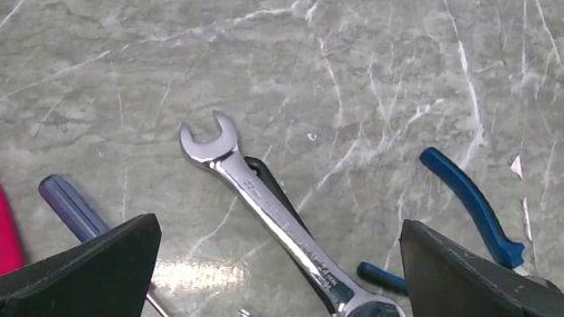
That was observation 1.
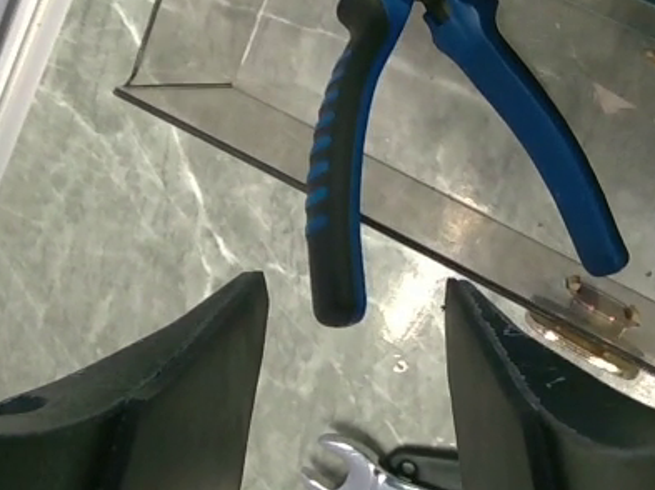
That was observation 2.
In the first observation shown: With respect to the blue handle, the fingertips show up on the left side of the frame.
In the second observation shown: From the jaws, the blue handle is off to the right as seen in the photo.
